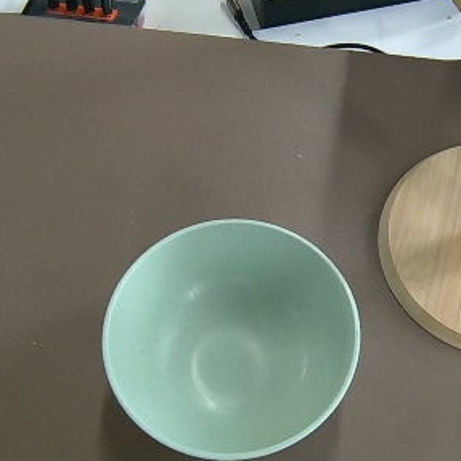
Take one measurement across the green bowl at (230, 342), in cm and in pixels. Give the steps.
Physical size ≈ 13.3 cm
Edges: (103, 339), (359, 339)
Apparent size = 359 - 103 = 256 px
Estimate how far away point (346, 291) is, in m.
0.402
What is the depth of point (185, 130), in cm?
50.5
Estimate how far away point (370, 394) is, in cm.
44.0
